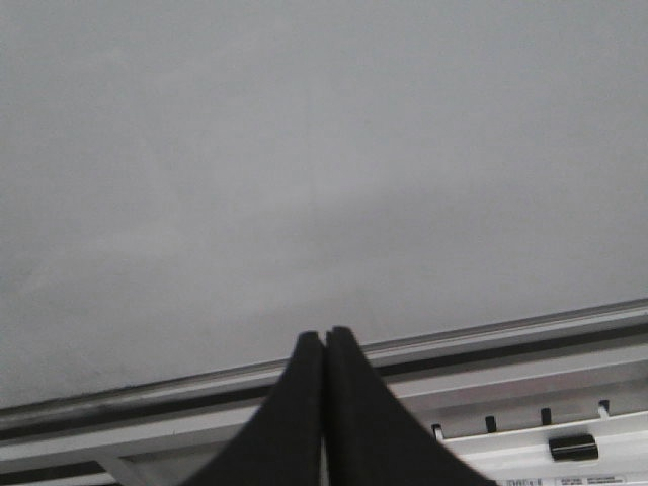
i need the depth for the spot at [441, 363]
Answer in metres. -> 0.350
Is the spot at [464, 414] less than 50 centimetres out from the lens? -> yes
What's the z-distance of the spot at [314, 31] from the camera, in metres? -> 0.207
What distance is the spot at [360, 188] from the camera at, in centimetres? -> 25.1
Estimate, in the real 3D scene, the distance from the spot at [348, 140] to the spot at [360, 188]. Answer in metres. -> 0.028
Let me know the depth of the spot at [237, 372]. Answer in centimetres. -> 33.6
